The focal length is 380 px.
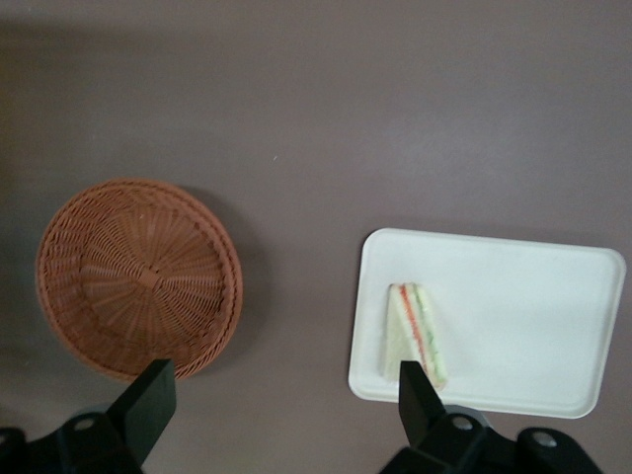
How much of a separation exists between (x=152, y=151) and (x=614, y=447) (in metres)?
0.832

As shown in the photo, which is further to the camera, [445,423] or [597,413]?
[597,413]

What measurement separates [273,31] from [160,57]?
6.36 inches

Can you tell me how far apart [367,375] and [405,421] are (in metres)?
0.475

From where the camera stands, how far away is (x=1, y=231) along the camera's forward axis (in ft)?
1.880

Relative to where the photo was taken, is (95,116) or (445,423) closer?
(445,423)

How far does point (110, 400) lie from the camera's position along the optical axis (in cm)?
61.0

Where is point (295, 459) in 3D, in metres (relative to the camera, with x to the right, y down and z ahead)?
(-0.037, 0.352, 0.617)

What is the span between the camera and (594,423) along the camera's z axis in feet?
1.935

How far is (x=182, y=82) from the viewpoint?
0.534 meters

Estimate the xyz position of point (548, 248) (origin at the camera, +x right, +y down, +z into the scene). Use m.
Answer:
(0.333, 0.009, 0.552)

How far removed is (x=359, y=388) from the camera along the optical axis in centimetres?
59.0

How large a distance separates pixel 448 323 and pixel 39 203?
2.088ft

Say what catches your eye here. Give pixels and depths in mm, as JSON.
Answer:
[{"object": "tray", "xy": [523, 307], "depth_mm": 566}, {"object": "sandwich", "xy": [415, 337], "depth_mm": 514}, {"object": "basket", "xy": [139, 277], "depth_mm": 562}]

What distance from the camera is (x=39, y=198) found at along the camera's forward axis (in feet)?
1.851

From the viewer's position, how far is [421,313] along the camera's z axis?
1.773 feet

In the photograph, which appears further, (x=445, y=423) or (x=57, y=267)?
(x=57, y=267)

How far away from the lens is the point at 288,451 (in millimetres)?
615
